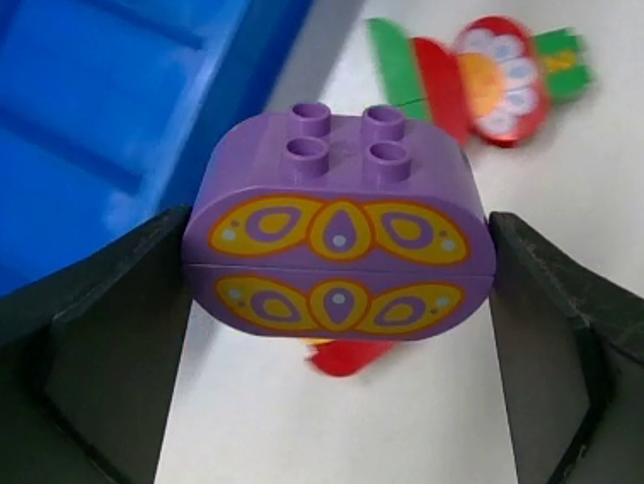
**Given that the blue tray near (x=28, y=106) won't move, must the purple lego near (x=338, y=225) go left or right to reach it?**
left

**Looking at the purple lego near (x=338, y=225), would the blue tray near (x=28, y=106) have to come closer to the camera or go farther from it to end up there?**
closer

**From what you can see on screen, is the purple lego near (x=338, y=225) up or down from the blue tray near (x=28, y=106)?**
down

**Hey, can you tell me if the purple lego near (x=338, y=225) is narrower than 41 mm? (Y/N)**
N

